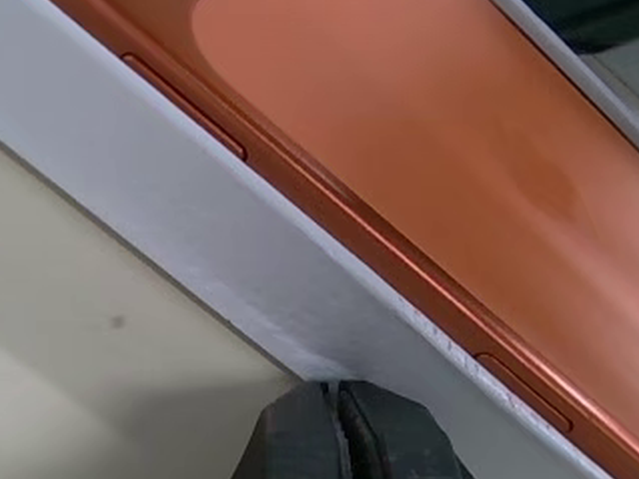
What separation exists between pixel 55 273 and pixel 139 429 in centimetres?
2.2

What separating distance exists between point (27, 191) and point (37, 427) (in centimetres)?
2.9

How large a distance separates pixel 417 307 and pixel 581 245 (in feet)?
0.134

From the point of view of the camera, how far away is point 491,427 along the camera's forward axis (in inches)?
3.71

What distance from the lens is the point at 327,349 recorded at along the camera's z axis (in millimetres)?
95

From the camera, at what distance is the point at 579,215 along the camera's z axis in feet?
0.430

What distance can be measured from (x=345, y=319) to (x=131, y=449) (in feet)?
0.098

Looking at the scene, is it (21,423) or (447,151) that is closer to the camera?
(21,423)

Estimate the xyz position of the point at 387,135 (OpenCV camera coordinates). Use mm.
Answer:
(9, -13, 106)

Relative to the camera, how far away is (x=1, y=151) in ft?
0.315

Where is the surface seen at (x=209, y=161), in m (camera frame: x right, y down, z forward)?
(-0.012, -0.008, 0.085)

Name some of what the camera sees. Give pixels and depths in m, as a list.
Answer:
- white box (219, 235): 0.090 m

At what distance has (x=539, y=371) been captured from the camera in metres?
0.099

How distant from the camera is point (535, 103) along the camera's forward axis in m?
0.143

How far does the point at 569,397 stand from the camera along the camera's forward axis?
0.100 metres

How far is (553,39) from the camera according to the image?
157 millimetres
